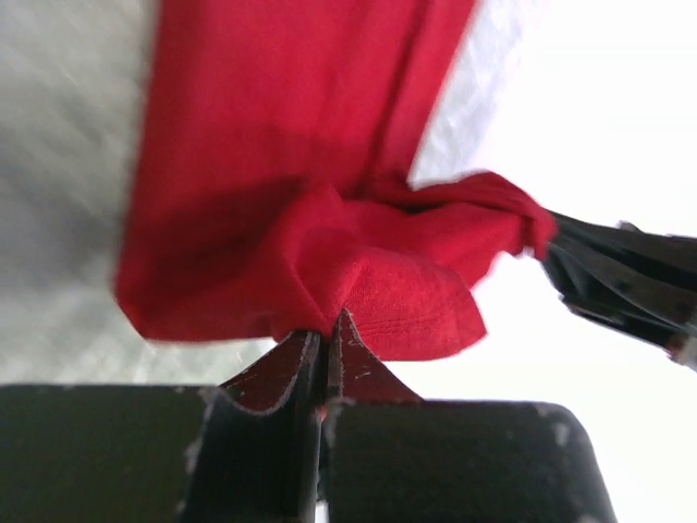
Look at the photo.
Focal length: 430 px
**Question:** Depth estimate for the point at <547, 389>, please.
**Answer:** Its depth is about 25.1 in.

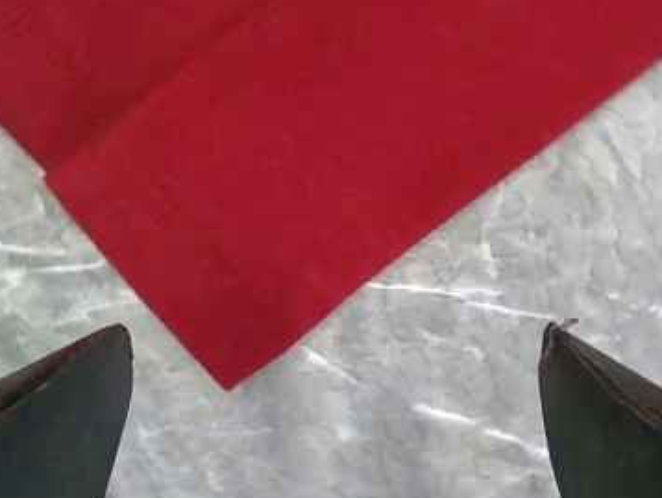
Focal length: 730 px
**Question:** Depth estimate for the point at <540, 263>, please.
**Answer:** Its depth is about 9.6 in.

